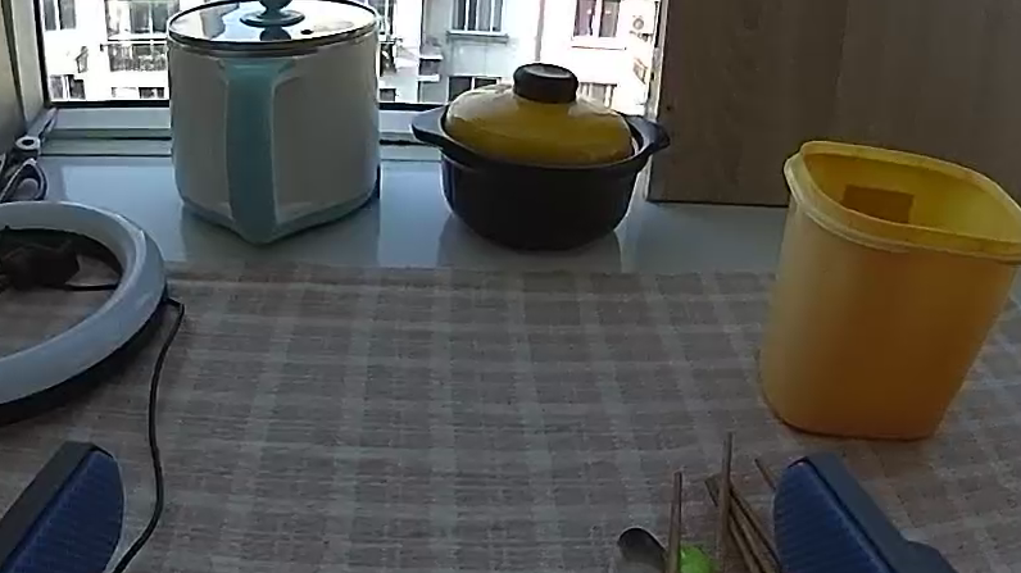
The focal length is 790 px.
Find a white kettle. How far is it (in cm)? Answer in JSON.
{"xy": [276, 77], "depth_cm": 51.8}
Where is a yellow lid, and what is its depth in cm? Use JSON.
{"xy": [539, 117], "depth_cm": 57.6}
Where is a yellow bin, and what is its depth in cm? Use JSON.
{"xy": [902, 250], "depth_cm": 33.7}
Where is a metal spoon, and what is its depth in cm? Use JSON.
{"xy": [639, 556], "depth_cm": 33.1}
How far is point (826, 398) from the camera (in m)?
0.40
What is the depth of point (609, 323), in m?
0.51
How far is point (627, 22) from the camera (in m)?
0.76
